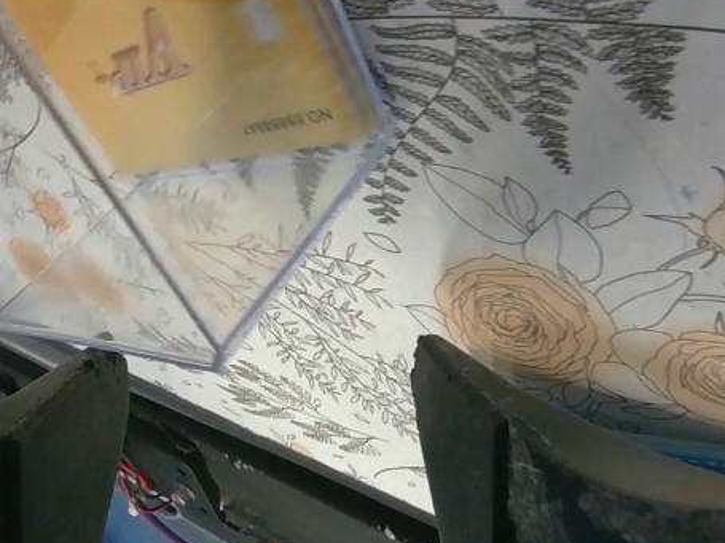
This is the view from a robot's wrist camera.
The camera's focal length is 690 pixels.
[INFO] the card at (166, 21) distance along gripper axis (mm): 50
